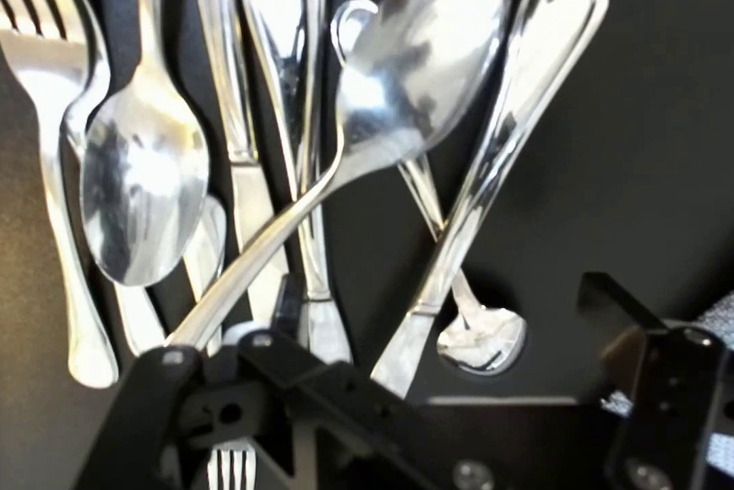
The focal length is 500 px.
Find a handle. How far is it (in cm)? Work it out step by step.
Position in the image: (225, 36)
Edges: (213, 82), (247, 76)
Size in the image = √((247 − 213)² + (82 − 76)²) = 35 px
Real size ≈ 1.0 cm
Depth = focal length × real size ÷ size in the image = 500 × 1.0 ÷ 35 = 14.3 cm
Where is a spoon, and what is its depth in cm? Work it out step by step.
Position in the image: (143, 184)
Edges: (88, 133), (208, 154)
Size in the image = √((208 − 88)² + (154 − 133)²) = 122 px
Real size ≈ 3.8 cm
Depth = focal length × real size ÷ size in the image = 500 × 3.8 ÷ 122 = 15.6 cm
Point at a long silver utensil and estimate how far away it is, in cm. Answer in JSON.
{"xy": [542, 53], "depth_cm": 15.0}
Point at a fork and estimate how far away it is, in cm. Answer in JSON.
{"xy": [43, 41], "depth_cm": 14.6}
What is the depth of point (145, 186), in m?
0.160
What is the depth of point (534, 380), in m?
0.228
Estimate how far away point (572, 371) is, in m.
0.225
